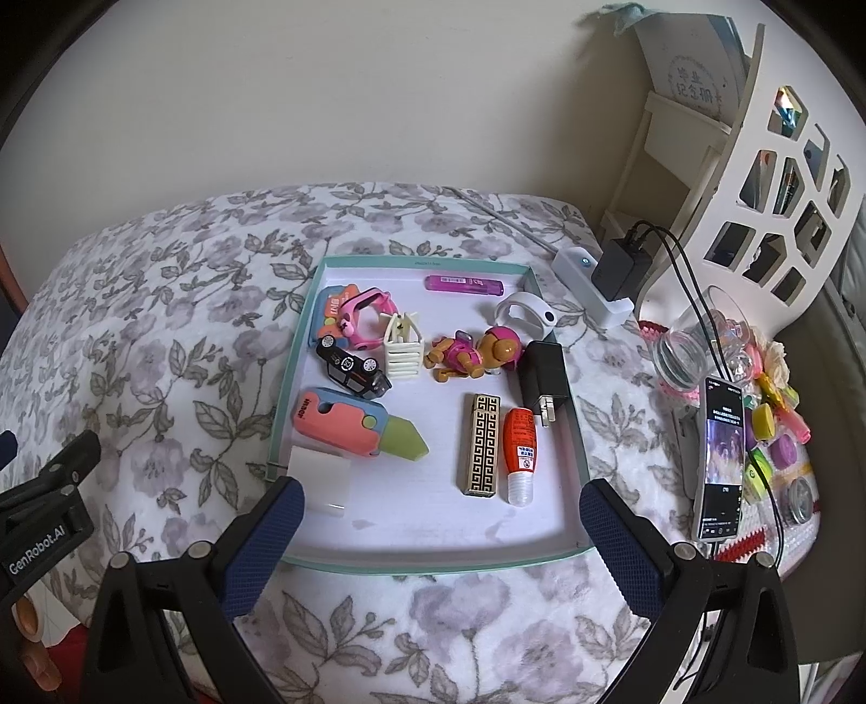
Tap the purple stick near x=465, y=282 on its side farthest from the white plug near x=320, y=478. Does it scoot left or right as the camera sees it?
Left
After the purple stick near x=465, y=282 and the phone near x=720, y=461 trade places, the phone near x=720, y=461 ends up on which side of where it started in the image, right or left?
Left
If this image had been mistakenly mirrored left-to-right, on which side of the phone near x=720, y=461 would the black charger near x=544, y=379 appear, left or right?
Right
If the pink-and-blue toy knife near x=352, y=425 were picked up and set down right beside the purple stick near x=465, y=282, would it have moved mostly away from the camera or toward the camera?
Away from the camera
